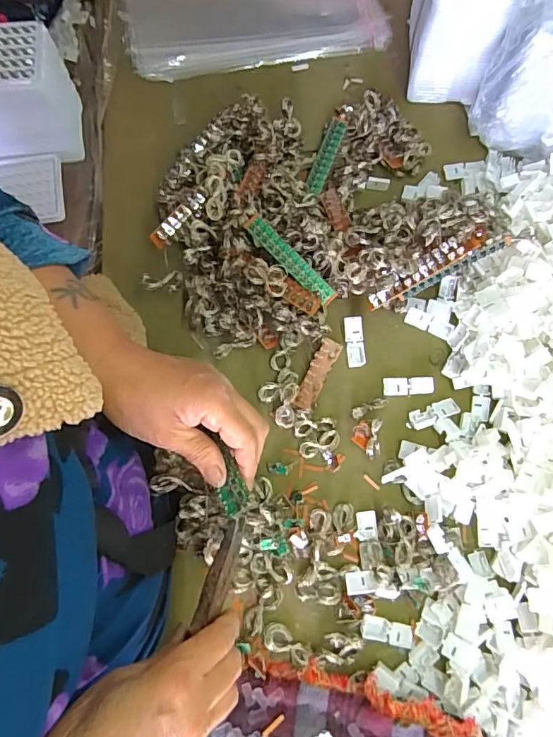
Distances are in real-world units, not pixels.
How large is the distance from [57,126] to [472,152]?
0.521 metres

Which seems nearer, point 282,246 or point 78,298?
point 78,298

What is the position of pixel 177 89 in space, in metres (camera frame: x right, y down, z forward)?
(-0.126, -0.366, 0.605)

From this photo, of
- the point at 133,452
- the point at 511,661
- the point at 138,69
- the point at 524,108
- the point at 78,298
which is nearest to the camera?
the point at 78,298

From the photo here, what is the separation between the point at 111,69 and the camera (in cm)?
62.2

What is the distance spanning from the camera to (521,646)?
435mm

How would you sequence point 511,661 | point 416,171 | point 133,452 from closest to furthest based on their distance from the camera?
1. point 133,452
2. point 511,661
3. point 416,171

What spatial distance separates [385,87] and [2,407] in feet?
2.007

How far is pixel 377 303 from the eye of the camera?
474mm

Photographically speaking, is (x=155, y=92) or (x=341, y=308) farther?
(x=155, y=92)

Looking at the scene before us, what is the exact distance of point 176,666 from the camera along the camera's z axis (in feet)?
0.941

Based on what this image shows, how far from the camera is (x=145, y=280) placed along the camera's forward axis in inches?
20.72

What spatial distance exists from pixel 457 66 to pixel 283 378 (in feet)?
1.405

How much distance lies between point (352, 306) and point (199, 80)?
14.62 inches

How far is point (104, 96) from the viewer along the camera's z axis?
0.621 metres

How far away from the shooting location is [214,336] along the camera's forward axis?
0.528 meters

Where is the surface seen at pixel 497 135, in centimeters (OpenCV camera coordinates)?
(27.2, -28.7, 52.8)

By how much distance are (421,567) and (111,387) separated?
0.344m

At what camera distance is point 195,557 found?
18.94 inches

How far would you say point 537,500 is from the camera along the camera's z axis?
43.4 cm

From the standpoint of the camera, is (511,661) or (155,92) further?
(155,92)

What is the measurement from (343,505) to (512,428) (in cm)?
19.4

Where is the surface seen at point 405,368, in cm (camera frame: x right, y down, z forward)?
(14.9, -0.1, 51.7)
